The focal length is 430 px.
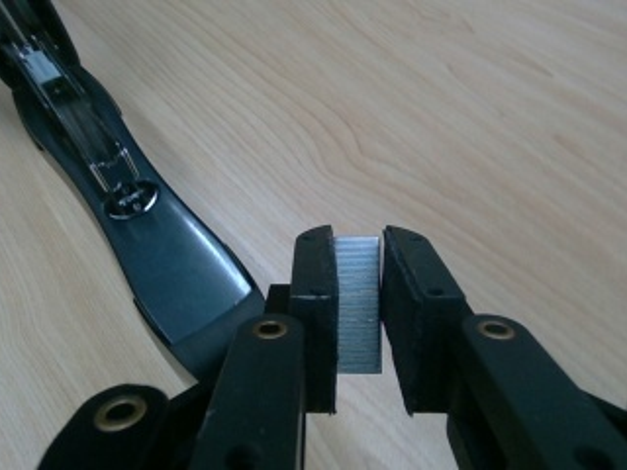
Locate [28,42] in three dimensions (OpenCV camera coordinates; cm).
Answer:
(-16.7, -11.4, 25.2)

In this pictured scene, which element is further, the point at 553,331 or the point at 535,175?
the point at 535,175

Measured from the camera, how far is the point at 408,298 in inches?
3.12

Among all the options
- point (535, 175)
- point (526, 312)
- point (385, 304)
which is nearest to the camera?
point (385, 304)

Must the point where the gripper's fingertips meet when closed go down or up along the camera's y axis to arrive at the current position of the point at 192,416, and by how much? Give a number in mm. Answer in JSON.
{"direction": "down", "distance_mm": 21}

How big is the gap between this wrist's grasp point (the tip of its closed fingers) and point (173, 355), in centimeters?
11.3

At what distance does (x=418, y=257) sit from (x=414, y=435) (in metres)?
0.124

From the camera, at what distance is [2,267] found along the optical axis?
223 millimetres

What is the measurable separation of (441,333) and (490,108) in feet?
0.836

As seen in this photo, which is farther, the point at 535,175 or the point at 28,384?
the point at 535,175

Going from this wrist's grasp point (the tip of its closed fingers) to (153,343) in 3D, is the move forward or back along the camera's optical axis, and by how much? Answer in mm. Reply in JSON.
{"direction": "forward", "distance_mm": 89}

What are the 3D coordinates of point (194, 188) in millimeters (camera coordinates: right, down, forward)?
(-69, -27, 250)

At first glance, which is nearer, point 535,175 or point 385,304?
point 385,304

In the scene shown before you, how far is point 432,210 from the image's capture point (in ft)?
0.789

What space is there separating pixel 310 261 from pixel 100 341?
157 millimetres

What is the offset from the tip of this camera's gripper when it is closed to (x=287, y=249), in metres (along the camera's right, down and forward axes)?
(-0.025, 0.001, 0.115)

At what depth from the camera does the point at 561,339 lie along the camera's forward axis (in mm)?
200

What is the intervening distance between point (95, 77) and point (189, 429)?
309mm

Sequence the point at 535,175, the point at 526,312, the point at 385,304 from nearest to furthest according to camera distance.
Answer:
the point at 385,304 → the point at 526,312 → the point at 535,175

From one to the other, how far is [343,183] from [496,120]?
117 mm

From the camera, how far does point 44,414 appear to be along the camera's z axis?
18.5 centimetres

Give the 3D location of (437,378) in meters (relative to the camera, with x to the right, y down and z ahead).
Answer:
(0.022, 0.026, 0.076)

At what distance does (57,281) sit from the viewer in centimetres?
21.8

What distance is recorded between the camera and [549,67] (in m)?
0.309

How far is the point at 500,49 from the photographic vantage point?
32.0 cm

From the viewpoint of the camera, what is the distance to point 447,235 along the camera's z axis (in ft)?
0.760

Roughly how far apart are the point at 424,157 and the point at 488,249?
0.232ft
